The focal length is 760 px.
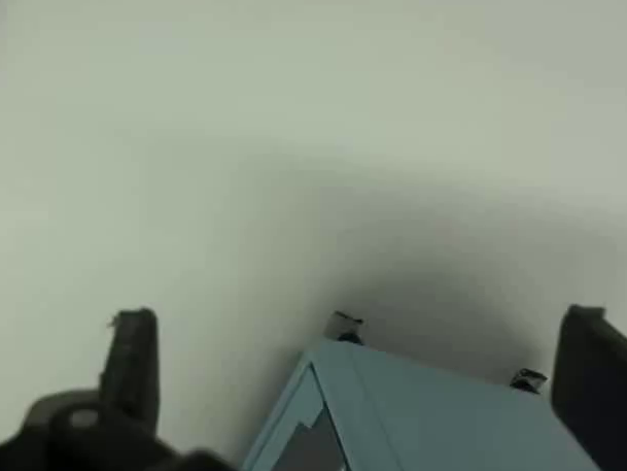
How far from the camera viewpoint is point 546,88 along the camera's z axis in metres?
0.396

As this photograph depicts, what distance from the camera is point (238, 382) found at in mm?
447

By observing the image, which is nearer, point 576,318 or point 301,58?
point 576,318

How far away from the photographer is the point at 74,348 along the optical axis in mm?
407

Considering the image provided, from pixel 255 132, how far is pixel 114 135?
0.069 m

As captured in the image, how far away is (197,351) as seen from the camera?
427 millimetres

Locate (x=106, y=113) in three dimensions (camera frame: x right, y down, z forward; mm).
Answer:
(-98, -57, 347)

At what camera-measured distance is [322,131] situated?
1.242ft

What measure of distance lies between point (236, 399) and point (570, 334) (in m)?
0.315

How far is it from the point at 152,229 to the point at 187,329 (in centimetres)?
6.8

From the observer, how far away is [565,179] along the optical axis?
42.7cm

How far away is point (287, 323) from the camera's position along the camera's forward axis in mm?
433

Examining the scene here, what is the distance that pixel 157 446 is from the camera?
0.347ft

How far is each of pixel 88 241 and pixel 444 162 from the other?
0.188m

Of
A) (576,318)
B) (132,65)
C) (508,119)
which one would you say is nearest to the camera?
(576,318)

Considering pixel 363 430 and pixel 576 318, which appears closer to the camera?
pixel 576 318

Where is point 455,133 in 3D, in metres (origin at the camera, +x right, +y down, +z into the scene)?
(0.070, -0.051, 0.397)

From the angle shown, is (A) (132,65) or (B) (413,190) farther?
(B) (413,190)

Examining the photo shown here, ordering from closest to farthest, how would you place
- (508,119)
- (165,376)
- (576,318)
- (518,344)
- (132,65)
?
(576,318), (132,65), (508,119), (165,376), (518,344)

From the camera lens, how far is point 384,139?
389mm

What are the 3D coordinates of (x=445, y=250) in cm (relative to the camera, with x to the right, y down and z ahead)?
(7.1, 0.9, 43.3)

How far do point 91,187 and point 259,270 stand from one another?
10.3 centimetres

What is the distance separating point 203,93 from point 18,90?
3.36 inches
